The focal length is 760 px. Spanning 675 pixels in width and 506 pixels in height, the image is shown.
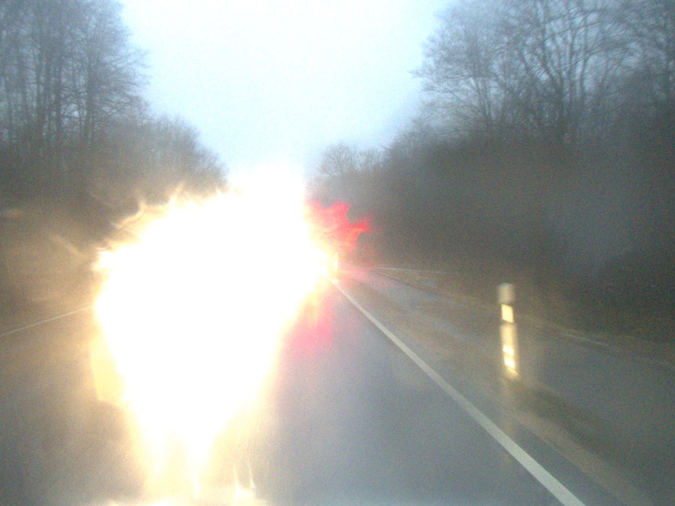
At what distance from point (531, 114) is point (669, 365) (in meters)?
24.4

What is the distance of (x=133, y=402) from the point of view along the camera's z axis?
740 centimetres

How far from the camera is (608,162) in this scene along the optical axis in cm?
2355

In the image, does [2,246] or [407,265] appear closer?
[2,246]

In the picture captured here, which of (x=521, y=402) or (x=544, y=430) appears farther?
(x=521, y=402)

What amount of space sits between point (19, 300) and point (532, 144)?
2244cm

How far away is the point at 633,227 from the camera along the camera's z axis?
22325 millimetres

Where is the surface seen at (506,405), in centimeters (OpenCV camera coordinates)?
(168, 145, 762)

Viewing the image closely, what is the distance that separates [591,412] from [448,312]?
6.92 feet

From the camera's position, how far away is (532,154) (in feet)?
112

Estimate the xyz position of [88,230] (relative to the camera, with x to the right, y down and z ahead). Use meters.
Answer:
(-15.44, -1.33, 46.28)

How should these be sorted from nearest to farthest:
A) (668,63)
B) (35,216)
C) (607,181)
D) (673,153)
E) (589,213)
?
(673,153) < (668,63) < (607,181) < (589,213) < (35,216)

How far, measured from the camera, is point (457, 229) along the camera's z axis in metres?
43.9

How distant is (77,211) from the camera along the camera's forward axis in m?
46.1

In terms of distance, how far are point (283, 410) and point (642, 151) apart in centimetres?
1680

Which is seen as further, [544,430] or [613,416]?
[613,416]

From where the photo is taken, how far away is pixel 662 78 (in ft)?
73.4

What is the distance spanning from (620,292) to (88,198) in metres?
33.5

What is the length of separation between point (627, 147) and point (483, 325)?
16.3 m

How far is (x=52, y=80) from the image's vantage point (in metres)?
31.1

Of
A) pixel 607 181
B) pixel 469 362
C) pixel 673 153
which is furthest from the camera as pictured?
pixel 607 181

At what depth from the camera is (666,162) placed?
2310 cm

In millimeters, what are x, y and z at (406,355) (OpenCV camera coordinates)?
(978, 1383, 10729)
